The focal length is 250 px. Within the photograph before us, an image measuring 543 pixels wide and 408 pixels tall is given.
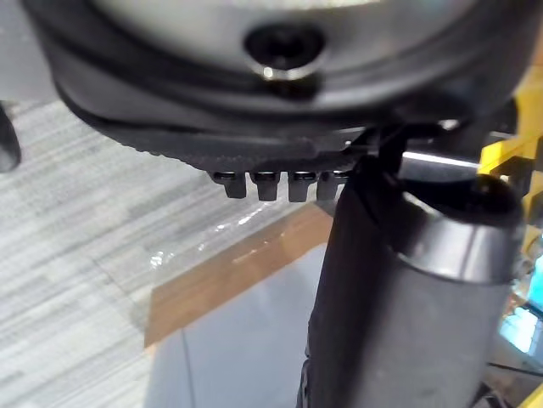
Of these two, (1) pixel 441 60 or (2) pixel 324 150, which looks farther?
(2) pixel 324 150

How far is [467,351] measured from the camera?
0.165ft

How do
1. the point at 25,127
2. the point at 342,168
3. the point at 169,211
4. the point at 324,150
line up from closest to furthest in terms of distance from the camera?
the point at 324,150 < the point at 342,168 < the point at 25,127 < the point at 169,211

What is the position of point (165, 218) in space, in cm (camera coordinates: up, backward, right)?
(-0.2, -66.7, -31.0)

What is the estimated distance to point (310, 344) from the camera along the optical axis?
9.1 cm

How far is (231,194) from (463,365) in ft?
0.419

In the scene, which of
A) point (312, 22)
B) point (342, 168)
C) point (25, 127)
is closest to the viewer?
point (312, 22)

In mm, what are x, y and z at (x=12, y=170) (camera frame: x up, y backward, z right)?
(96, -500, -545)

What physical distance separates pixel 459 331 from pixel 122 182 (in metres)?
0.685

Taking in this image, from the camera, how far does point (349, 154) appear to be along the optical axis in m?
0.076

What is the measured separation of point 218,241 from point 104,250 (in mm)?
285

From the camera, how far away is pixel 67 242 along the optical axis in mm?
605

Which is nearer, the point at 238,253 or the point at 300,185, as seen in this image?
the point at 300,185

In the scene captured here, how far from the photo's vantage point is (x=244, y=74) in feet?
0.139

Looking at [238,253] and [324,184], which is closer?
[324,184]

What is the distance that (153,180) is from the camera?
612mm

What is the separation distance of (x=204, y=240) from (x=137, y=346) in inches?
17.60

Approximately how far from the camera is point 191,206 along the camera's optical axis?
2.230 feet

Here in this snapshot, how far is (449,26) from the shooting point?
0.115 ft

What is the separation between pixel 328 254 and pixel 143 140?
5.9cm

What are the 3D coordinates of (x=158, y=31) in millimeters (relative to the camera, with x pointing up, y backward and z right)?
(28, -38, -19)

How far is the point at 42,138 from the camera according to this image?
49.8cm

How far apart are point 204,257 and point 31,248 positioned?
15.53 inches
